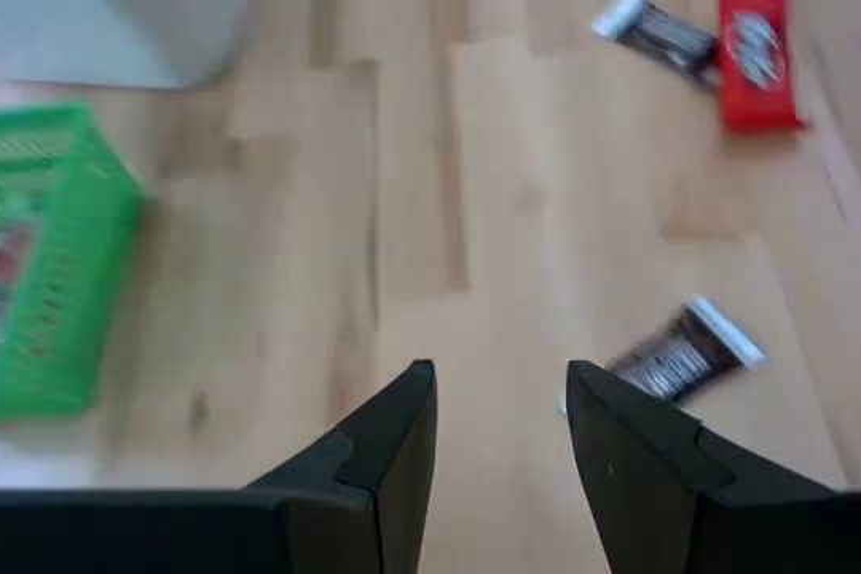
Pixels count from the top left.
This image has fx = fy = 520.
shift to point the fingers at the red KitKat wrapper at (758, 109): Right by 12.8 centimetres and up by 5.4 centimetres.
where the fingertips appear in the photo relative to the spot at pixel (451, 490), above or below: Above.
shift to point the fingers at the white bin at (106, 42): Left by 20.2 centimetres and up by 8.8 centimetres.
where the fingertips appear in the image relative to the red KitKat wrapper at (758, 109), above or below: Below.
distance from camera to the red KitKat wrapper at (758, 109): 23.4 centimetres.
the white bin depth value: 27.8 centimetres.
